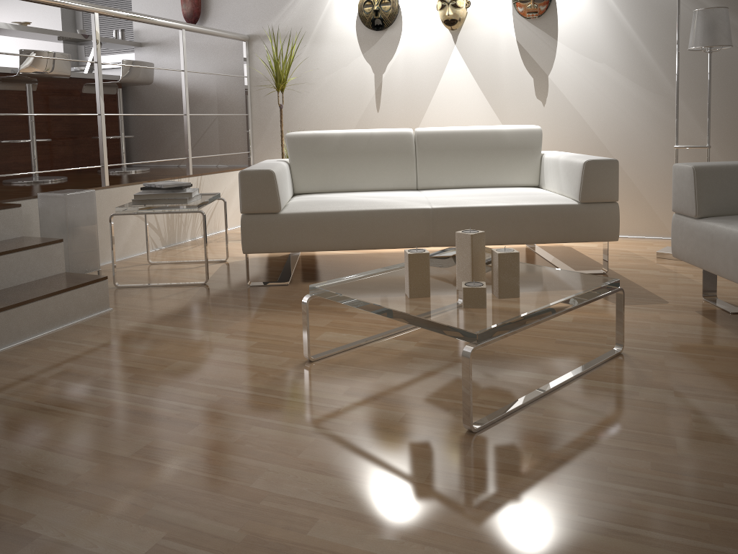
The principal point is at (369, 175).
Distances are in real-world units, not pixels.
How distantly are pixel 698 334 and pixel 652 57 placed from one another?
7.15ft

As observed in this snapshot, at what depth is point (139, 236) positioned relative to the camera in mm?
3923

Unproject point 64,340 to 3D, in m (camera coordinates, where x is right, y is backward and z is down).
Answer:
(-1.14, -2.36, 0.61)

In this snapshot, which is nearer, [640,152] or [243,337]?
[243,337]

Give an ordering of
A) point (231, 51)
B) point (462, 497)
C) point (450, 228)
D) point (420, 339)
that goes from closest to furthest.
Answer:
1. point (462, 497)
2. point (420, 339)
3. point (450, 228)
4. point (231, 51)

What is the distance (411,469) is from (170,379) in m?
0.90

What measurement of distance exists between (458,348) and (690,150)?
97.7 inches

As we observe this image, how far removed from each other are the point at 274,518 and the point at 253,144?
13.2 feet

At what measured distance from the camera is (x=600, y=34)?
3990 millimetres

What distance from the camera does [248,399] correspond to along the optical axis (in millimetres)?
1798

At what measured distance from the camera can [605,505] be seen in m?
1.26

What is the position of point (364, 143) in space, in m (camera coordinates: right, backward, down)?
(-0.03, -3.54, -0.18)

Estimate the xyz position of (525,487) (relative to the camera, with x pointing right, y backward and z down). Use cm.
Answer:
(33, -133, 66)

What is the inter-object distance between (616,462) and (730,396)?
54 centimetres

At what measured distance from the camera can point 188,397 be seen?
1824 mm

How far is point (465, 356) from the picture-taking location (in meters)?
1.55

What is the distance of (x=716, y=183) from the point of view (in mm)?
2413

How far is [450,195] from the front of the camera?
3.18 meters

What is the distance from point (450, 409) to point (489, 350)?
0.47 m

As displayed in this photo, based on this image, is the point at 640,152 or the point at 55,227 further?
the point at 640,152

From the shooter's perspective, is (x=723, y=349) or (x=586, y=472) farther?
(x=723, y=349)

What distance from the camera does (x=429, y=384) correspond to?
1871 millimetres

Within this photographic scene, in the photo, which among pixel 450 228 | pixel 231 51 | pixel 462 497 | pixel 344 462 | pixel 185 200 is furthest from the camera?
pixel 231 51
